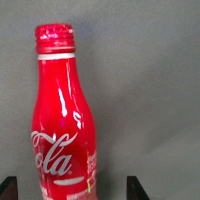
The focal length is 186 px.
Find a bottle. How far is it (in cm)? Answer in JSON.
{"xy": [65, 139], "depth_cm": 12.3}
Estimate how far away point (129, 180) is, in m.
0.130
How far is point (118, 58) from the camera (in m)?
0.164
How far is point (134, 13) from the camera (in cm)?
15.5
